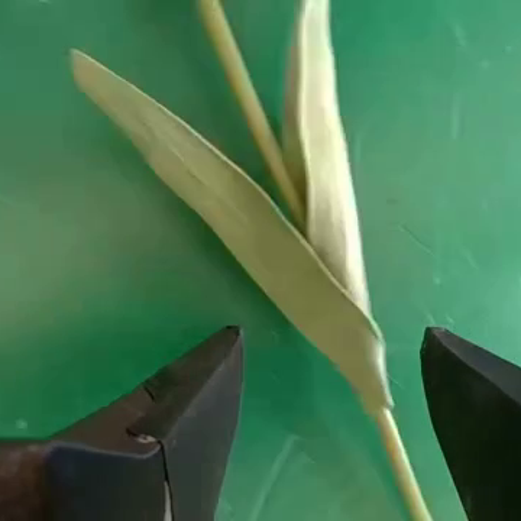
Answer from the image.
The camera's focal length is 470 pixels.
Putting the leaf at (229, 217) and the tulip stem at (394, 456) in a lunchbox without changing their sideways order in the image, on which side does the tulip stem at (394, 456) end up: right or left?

Right.

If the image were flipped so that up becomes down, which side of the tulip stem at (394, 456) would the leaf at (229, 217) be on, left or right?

Left.

